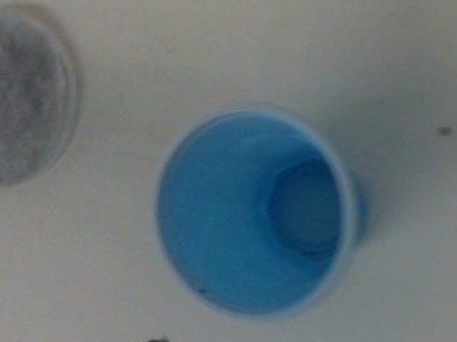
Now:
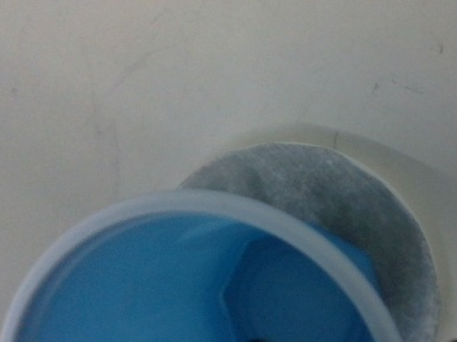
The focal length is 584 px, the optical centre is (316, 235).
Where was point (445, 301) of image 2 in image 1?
[78, 70]
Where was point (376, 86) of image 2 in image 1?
out of view
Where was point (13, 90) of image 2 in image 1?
out of view
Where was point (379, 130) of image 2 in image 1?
out of view
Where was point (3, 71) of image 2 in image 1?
out of view
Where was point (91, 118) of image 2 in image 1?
out of view
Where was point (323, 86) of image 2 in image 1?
out of view
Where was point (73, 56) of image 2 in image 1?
out of view
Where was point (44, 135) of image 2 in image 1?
out of view
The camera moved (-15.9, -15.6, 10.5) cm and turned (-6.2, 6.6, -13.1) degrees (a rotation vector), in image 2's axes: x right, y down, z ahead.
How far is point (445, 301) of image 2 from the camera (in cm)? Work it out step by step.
Same point in image 1: (78, 70)
Lens distortion: small
Without the rotation = (78, 70) rotated by (6.2, -6.6, 13.1) degrees = (40, -75)
Parallax in x = 40 - 445 = -405 px
Pixels from centre = 40 - 316 = -276 px
Depth = (focal length * move right - pixels from centre * move ahead) / parallax = (584 * (-15.9) - (-276) * 10.5) / (-405) = (-9285.6 - (-2898)) / (-405) = -6387.6 / (-405) = 15.8 cm
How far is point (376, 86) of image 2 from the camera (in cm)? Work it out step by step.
Same point in image 1: out of view, so can't triangulate
Depth by eye ≈ 15.7 cm
